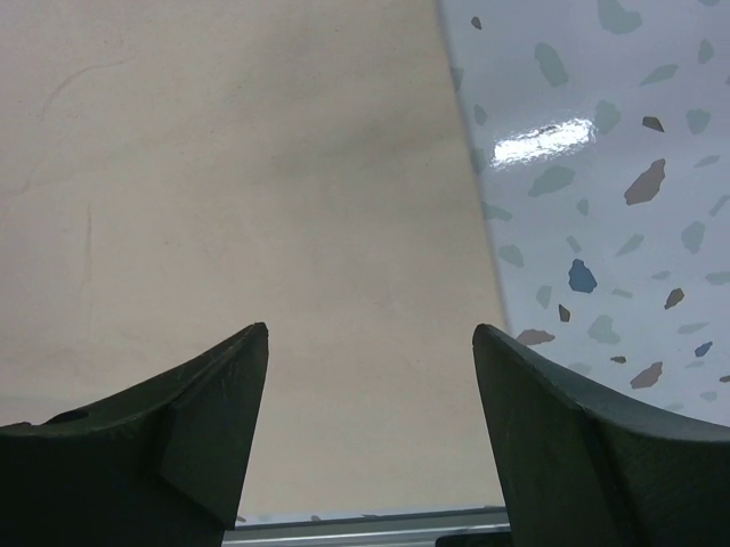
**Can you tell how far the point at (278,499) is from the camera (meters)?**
I'd estimate 0.360 m.

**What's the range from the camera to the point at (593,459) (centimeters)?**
Maybe 6.8 cm.

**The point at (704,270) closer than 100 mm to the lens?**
no

